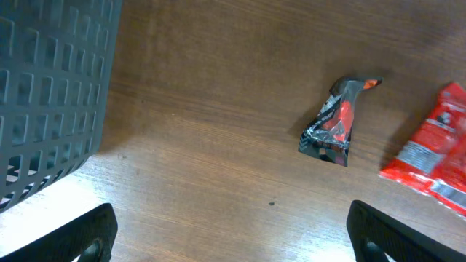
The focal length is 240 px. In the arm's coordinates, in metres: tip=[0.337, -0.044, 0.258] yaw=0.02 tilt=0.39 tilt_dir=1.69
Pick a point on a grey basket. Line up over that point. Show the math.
Grey basket: pixel (59, 32)
Spot straight below the gripper: (240, 142)
Offset right in the image ≈ -0.175 m
Offset up in the image ≈ 0.119 m
Image right, in the arm's axes = (cos(yaw), sin(yaw)) = (cos(0.02), sin(0.02)) = (1.000, 0.020)
Image up, in the arm's axes = (-sin(yaw), cos(yaw)) = (-0.020, 1.000)
Move = offset right · image right + offset up · image up = -0.175 · (1.000, 0.020) + 0.119 · (-0.020, 1.000) = (-0.177, 0.115) m
Target = tip + move = (0.337, -0.044) + (-0.177, 0.115) = (0.160, 0.071) m
Distance to move = √((-0.177)² + 0.115²) = 0.211 m
Lined up already (within 0.02 m)? 0.211 ≥ 0.02, so no
